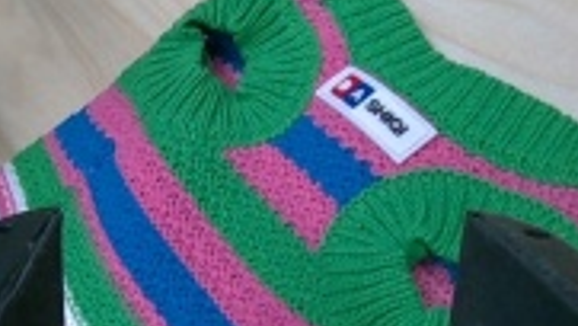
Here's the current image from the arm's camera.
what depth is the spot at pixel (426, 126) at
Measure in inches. 7.7 inches.
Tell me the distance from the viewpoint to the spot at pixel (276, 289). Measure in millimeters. 181 millimeters.
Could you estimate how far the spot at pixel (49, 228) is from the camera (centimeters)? 8.9 centimeters.
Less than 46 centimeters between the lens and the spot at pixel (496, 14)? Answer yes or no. Yes.
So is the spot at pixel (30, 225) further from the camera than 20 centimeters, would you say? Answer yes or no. No.
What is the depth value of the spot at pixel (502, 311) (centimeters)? 9.3 centimeters.
